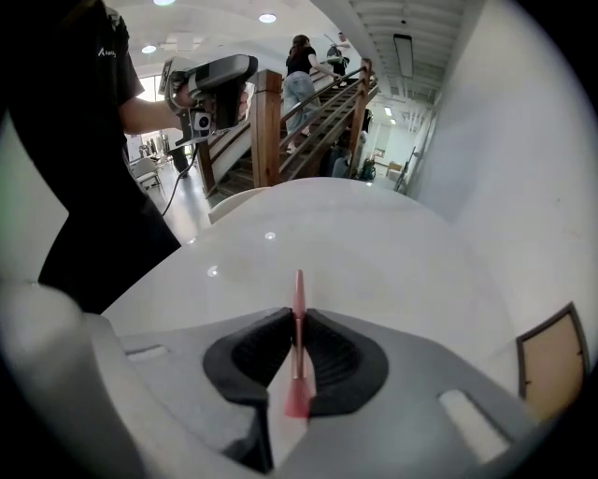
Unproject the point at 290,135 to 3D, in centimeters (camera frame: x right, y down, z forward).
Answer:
(-9.4, -95.2, 112.4)

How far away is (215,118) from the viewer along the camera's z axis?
0.540 ft

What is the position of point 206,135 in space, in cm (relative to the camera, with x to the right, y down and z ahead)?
(-15.7, -17.3, 17.7)

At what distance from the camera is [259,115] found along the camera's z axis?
0.788m

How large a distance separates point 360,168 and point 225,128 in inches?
155.25

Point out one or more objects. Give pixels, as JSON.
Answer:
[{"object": "slim pink makeup stick", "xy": [297, 297]}]

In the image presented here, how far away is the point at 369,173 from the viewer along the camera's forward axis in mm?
3662

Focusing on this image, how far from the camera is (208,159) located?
1.773 m

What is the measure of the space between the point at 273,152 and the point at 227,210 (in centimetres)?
82.8

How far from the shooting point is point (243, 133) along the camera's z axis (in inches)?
78.91

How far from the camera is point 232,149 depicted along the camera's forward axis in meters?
1.996

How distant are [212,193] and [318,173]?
1.756 metres

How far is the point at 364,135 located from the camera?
8.585 ft

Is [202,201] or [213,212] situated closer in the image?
[213,212]

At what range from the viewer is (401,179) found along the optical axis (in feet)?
10.631

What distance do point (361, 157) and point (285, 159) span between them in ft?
8.548

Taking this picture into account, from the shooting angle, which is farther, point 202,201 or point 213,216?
point 202,201

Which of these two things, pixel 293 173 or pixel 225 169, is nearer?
pixel 293 173
